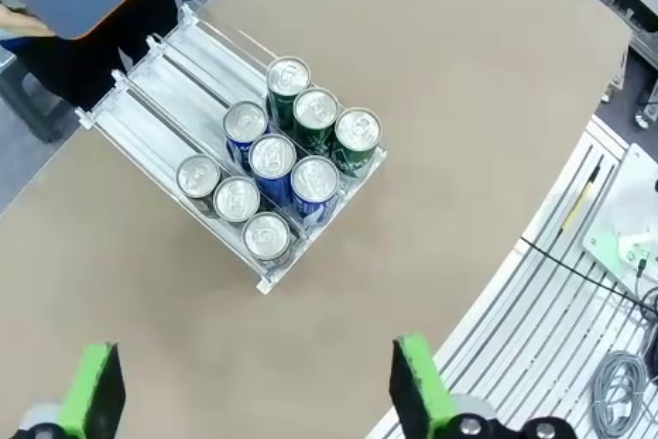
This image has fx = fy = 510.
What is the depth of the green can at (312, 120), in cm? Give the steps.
Real size: about 4.4 cm
Endpoints: (294, 120), (334, 122)
Apparent size = sqrt((334 - 294)^2 + (122 - 120)^2) = 40 px
Distance from the camera = focal length * real size / apparent size = 510 * 4.4 / 40 = 56.1 cm
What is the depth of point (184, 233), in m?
0.682
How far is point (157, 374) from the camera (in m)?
0.634
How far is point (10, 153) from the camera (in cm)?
174.9
